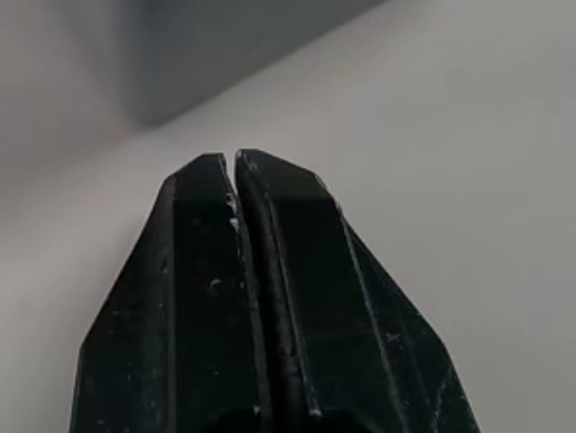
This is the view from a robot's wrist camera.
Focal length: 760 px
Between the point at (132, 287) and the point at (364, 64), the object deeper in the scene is the point at (364, 64).
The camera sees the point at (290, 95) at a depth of 0.12 m.
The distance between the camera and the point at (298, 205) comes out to 0.08 m.
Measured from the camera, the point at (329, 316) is 0.07 m away.
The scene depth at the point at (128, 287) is 0.07 m.
